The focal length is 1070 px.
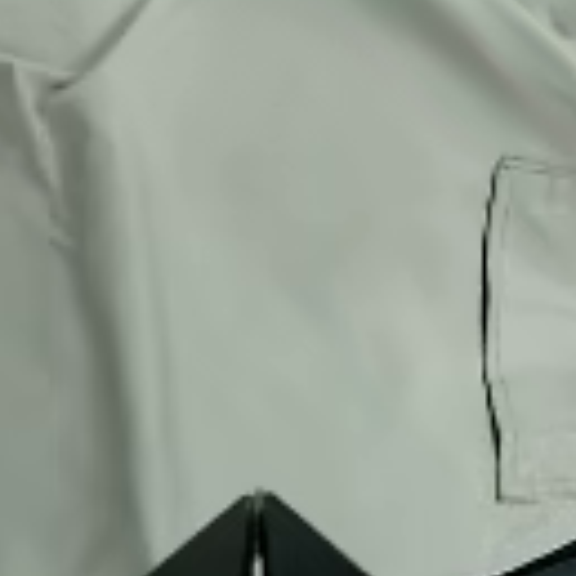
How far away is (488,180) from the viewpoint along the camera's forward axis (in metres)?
0.425

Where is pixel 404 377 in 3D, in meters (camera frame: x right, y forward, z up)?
(0.042, 0.393, -0.033)

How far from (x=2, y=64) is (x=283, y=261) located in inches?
4.49

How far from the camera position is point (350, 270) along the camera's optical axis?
0.388 metres

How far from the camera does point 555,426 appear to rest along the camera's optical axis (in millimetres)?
427

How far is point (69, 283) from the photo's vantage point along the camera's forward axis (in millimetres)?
330

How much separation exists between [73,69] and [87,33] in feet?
0.041

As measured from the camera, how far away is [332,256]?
38.5 cm

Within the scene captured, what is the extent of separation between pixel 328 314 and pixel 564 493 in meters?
0.128

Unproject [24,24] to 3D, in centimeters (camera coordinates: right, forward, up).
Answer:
(-8.0, 32.8, 8.0)

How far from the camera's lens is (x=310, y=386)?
37.2cm

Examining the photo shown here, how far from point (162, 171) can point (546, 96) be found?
16.4cm

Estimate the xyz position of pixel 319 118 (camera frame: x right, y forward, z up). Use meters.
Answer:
(0.011, 0.387, 0.060)

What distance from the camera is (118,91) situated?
0.339m

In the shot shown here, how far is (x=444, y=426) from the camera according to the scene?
0.402 meters

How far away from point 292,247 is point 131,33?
3.53 inches

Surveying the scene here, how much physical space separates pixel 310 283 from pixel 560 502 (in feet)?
0.459

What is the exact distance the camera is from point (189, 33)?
1.188ft
